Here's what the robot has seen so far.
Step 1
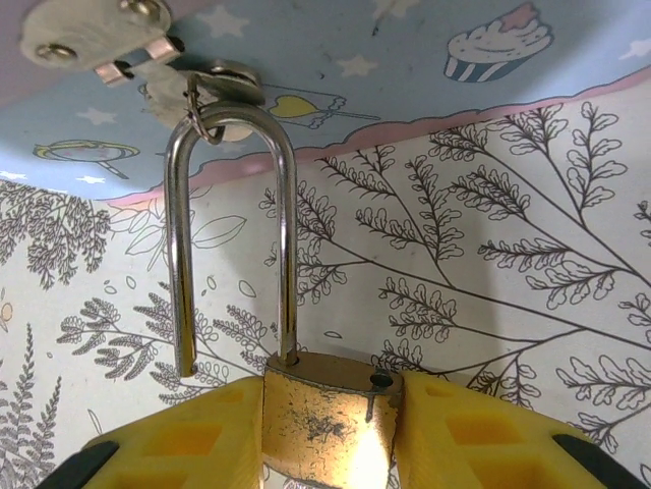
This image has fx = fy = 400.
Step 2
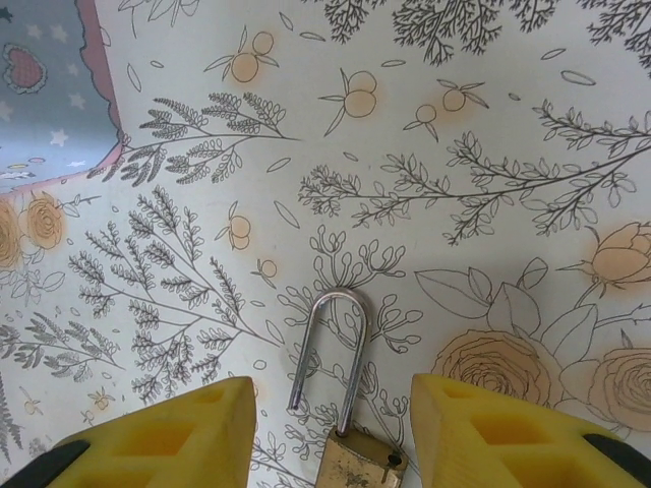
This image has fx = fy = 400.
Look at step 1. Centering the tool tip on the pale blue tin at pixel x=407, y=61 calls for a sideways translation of 13 mm to the right.
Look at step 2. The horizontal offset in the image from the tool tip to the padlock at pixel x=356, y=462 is 9 mm to the right.
